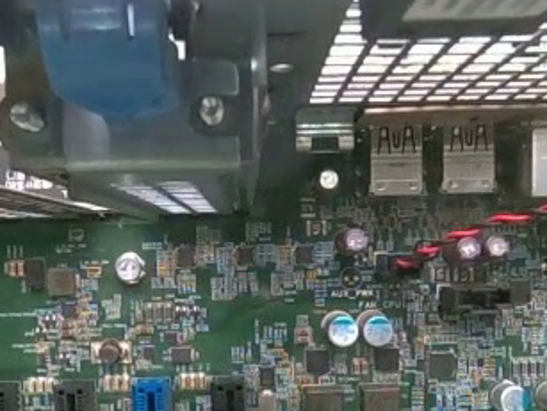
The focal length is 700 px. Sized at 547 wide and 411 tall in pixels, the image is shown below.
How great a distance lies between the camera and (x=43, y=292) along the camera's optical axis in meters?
0.187

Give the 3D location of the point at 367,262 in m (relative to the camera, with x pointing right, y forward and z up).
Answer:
(0.026, 0.190, -0.016)

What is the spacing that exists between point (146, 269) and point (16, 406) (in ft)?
0.169

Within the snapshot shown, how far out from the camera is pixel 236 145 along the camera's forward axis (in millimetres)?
81

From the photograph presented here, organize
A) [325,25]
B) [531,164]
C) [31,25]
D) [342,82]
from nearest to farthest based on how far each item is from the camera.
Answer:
[31,25], [325,25], [342,82], [531,164]

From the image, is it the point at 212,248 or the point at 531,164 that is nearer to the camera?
the point at 531,164

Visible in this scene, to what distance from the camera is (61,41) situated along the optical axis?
0.067 meters

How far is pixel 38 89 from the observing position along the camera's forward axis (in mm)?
80

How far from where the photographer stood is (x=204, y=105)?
0.259ft

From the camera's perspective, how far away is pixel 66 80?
0.069m

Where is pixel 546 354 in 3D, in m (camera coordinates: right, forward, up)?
(0.075, 0.190, -0.041)

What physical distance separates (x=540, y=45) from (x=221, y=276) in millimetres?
103

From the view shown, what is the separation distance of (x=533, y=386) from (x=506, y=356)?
0.037 feet

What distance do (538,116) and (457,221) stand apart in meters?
0.038

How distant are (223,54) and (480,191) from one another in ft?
0.366

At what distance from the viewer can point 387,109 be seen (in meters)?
0.156

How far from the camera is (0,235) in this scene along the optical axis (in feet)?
0.615

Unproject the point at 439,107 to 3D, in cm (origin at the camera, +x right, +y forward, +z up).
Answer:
(3.6, 15.6, 2.1)

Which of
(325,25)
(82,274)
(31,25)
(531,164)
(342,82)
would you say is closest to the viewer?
(31,25)

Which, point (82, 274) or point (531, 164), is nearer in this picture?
point (531, 164)

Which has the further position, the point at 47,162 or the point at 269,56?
the point at 269,56

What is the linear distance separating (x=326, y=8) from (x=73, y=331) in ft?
0.415

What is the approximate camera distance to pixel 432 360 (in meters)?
0.188
